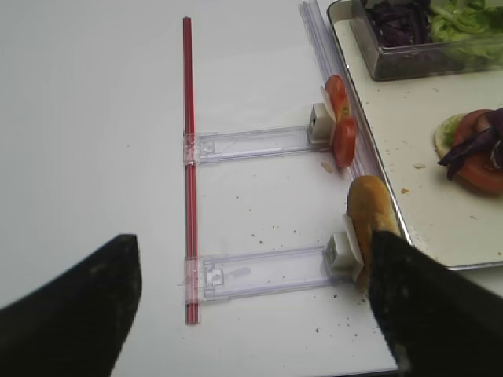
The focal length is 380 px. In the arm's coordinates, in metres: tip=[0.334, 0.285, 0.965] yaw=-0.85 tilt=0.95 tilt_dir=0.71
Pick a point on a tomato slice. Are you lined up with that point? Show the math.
Tomato slice: at (344, 135)
Spot straight below the gripper: (249, 356)
Offset right in the picture ≈ 0.087 m
Offset up in the picture ≈ 0.174 m
Picture right, in the arm's axes = (cos(yaw), sin(yaw)) = (cos(-0.85), sin(-0.85)) = (0.660, -0.751)
Picture up, in the arm's axes = (-sin(yaw), cos(yaw)) = (0.751, 0.660)
Move = offset right * picture right + offset up * picture up = 0.087 * (0.660, -0.751) + 0.174 * (0.751, 0.660) = (0.188, 0.050) m
Goal = tip + move = (0.334, 0.285) + (0.188, 0.050) = (0.522, 0.335) m
Distance to move = sqrt(0.188^2 + 0.050^2) = 0.195 m
Lined up (within 0.02 m)? 0.195 >= 0.02, so no
